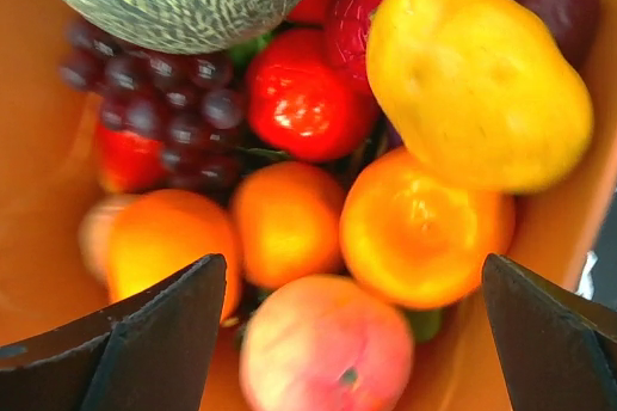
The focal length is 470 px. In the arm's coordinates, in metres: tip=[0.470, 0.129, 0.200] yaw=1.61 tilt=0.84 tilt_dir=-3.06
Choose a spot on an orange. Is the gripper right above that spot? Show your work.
Orange: pixel (425, 227)
Spot straight below the gripper: (362, 240)
Offset right in the picture ≈ 0.029 m
Offset up in the picture ≈ 0.006 m
Picture right, in the arm's axes = (cos(yaw), sin(yaw)) = (cos(1.61), sin(1.61)) = (-0.039, 0.999)
Picture up, in the arm's axes = (-sin(yaw), cos(yaw)) = (-0.999, -0.039)
Move = offset right × picture right + offset up × picture up = 0.029 × (-0.039, 0.999) + 0.006 × (-0.999, -0.039) = (-0.007, 0.029) m
New position = tip + move = (0.470, 0.129) + (-0.007, 0.029) = (0.463, 0.158) m
Distance to move = √((-0.007)² + 0.029²) = 0.030 m
Lined up (within 0.02 m)? 0.030 ≥ 0.02, so no
